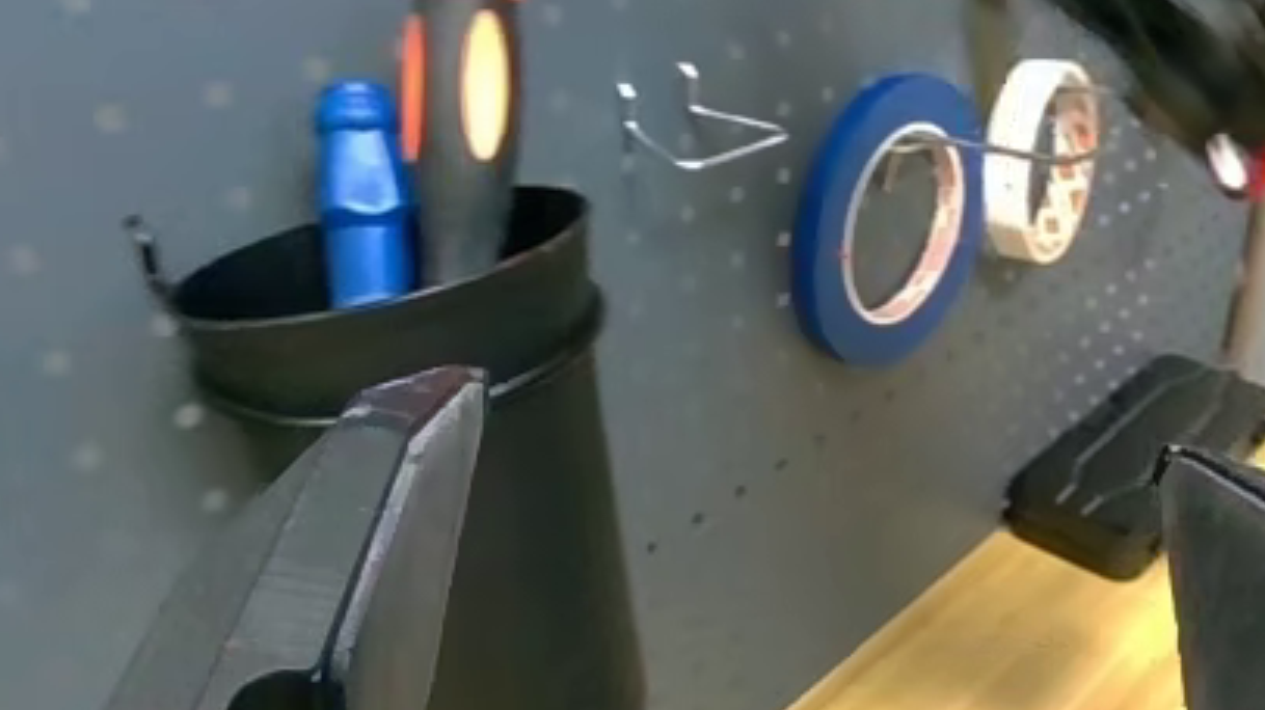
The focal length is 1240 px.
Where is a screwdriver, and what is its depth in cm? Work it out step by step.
Position in the image: (462, 26)
Edges: (403, 117), (518, 119)
Apparent size = √((518 − 403)² + (119 − 117)²) = 115 px
True size ≈ 2.6 cm
Depth = focal length × true size ÷ apparent size = 1240 × 2.6 ÷ 115 = 28.0 cm
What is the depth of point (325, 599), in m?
0.08
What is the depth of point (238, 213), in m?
0.27
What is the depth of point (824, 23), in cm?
39.8
